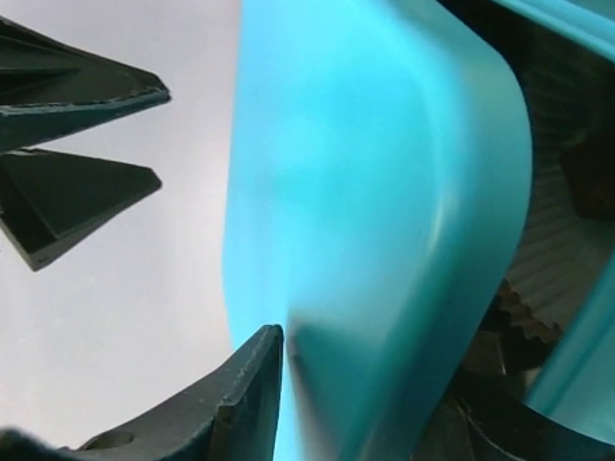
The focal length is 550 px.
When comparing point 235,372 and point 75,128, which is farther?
point 75,128

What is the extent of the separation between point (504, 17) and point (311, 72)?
3.18 inches

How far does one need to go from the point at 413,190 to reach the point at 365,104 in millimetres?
27

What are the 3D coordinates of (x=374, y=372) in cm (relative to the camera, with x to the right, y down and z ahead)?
(1.2, 2.6, 9.8)

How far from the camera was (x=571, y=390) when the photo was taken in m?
0.099

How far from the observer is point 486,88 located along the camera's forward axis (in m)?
0.083

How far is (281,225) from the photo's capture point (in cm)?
16.6

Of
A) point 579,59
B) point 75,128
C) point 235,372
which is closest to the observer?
point 235,372

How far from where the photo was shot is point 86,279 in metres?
0.453

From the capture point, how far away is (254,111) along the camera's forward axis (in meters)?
0.201

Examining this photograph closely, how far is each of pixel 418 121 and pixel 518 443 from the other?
1.97 inches

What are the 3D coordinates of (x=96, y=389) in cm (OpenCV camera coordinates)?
(-18.2, 13.8, 47.3)

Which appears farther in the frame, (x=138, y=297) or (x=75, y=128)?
(x=138, y=297)

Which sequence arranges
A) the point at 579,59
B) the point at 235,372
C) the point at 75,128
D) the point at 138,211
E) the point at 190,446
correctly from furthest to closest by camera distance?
the point at 138,211 > the point at 75,128 > the point at 579,59 > the point at 235,372 > the point at 190,446

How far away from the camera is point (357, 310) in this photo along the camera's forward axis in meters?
0.107

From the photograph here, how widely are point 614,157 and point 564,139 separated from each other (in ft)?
0.060

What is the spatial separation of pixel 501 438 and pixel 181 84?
0.427m

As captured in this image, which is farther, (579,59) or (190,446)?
(579,59)

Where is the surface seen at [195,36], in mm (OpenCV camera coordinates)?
(-88, -153, 449)

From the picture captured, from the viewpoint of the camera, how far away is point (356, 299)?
108 millimetres

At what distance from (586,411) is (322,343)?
60mm

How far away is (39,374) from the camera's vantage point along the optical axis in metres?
0.453

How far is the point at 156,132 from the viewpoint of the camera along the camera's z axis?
1.480 feet
